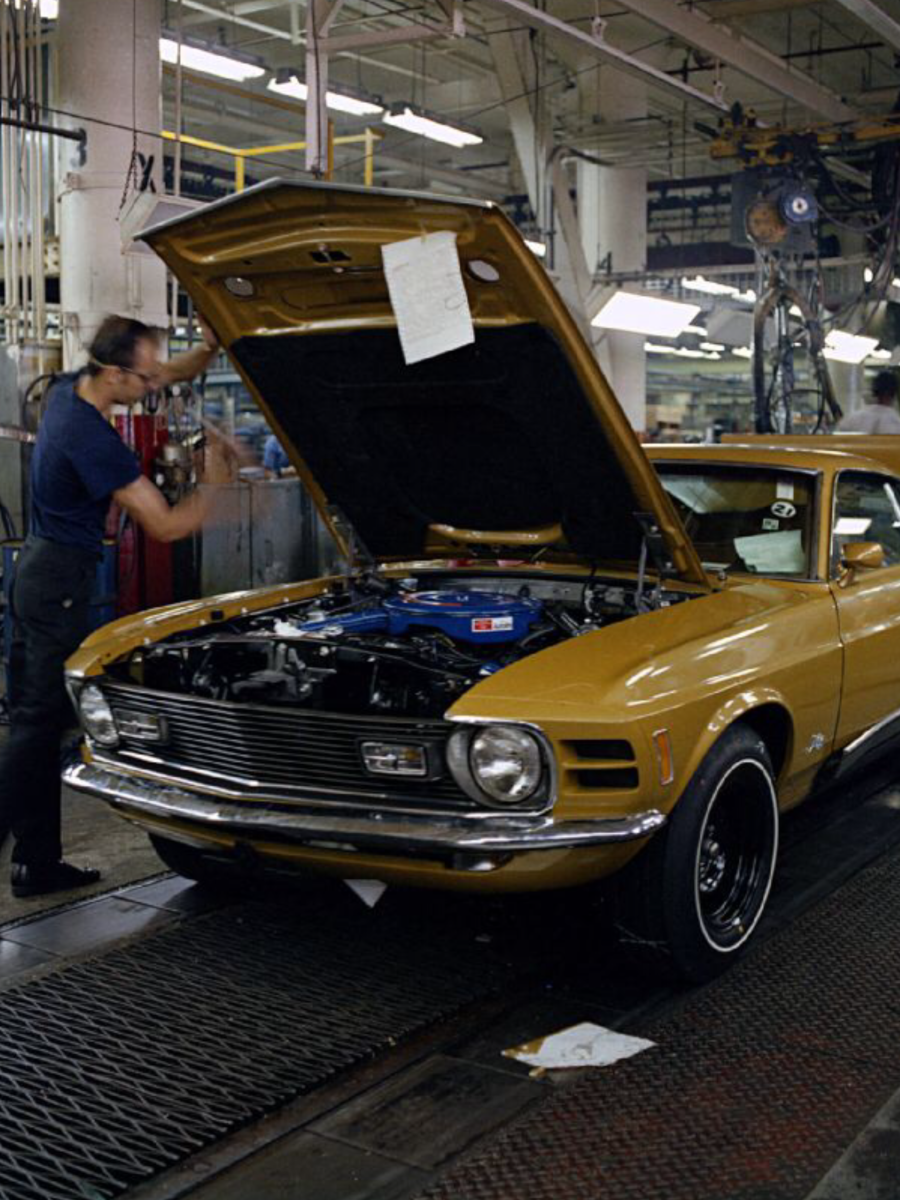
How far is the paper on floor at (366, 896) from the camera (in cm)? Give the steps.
Endpoints: (347, 888), (387, 888)
Real size ≈ 10.8 cm
Size in the image = 387 - 347 = 40 px
Focal length ≈ 1360 px
Depth = focal length * real size / size in the image = 1360 * 10.8 / 40 = 367.2 cm
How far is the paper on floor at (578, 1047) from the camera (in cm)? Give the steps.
Endpoints: (502, 1054), (652, 1042)
Real size ≈ 37.0 cm
Size in the image = sqrt((652 - 502)^2 + (1054 - 1042)^2) = 150 px
Depth = focal length * real size / size in the image = 1360 * 37.0 / 150 = 335.5 cm
